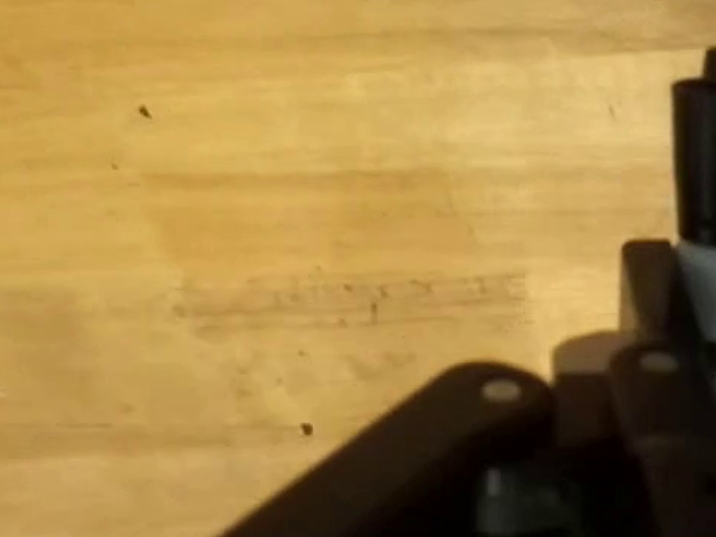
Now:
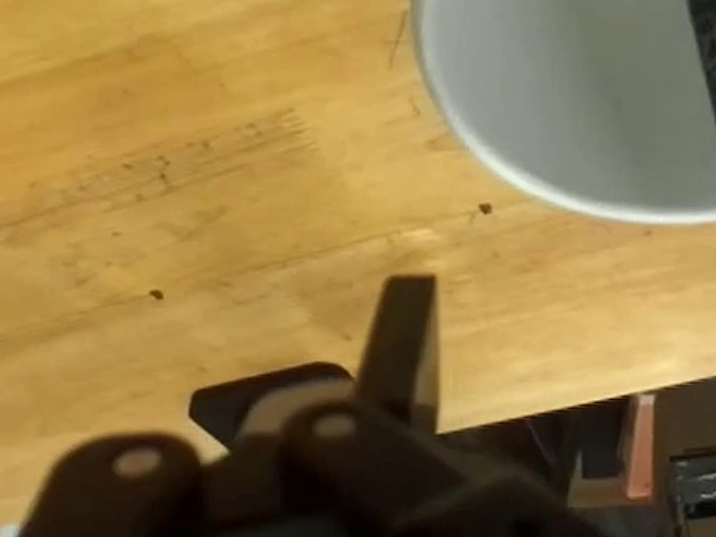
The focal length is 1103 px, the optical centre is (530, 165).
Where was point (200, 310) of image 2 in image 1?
hidden
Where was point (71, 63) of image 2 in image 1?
[349, 173]
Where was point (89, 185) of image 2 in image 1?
[304, 296]
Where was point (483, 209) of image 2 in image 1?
hidden
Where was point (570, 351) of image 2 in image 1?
out of view
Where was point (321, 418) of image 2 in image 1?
on the gripper
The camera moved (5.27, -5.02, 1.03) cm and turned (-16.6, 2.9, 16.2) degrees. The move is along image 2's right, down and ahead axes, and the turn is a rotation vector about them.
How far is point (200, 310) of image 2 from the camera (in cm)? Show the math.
In image 1: hidden, so can't triangulate
Depth ≈ 44.7 cm
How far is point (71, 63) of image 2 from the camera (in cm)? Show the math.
In image 1: (349, 173)
Lens distortion: small
With the camera's turn undone = (349, 173) rotated by (16.6, -2.9, -16.2) degrees = (248, -90)
Shift in x = 248 - 71 = 177 px
Pixels from centre = 248 - 530 = -282 px
Depth = (focal length * move right - pixels from centre * move ahead) / shift = (1103 * 5.27 - (-282) * 1.03) / 177 = (5812.81 - (-290.46)) / 177 = 6103.27 / 177 = 34.5 cm
